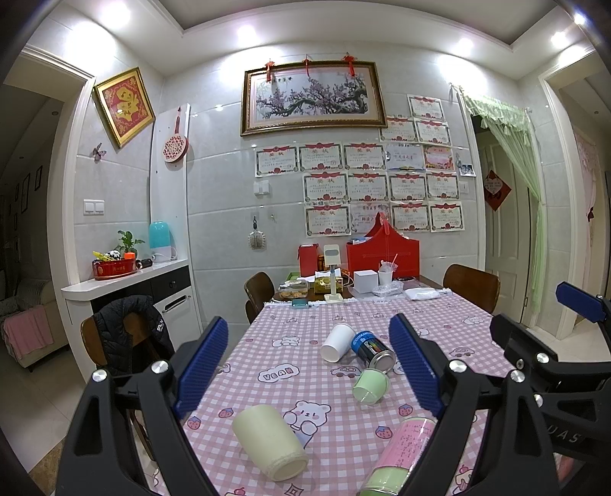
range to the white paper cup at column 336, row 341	52.6 cm
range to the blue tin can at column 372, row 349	45.7 cm
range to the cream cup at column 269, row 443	22.7 cm
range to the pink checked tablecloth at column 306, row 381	45.1 cm
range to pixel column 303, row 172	142.3 cm
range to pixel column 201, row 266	154.3 cm
